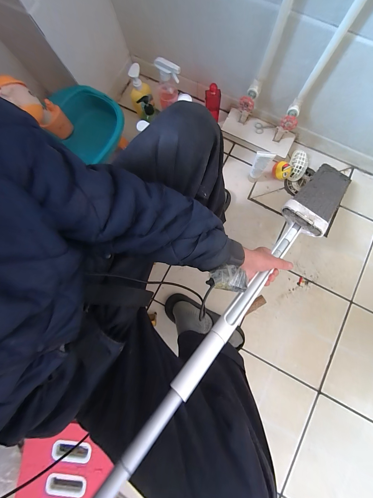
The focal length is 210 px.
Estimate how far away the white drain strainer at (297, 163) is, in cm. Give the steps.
Edge pixels: (300, 149), (296, 181)
True size: about 12.1 cm
Apparent size = sqrt((300 - 296)^2 + (181 - 149)^2) = 32 px
Distance = focal length * true size / apparent size = 210 * 12.1 / 32 = 79.4 cm
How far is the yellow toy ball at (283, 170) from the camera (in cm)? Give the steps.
Edge pixels: (271, 170), (291, 170)
True size: about 7.1 cm
Apparent size = 291 - 271 = 20 px
Distance = focal length * true size / apparent size = 210 * 7.1 / 20 = 74.5 cm
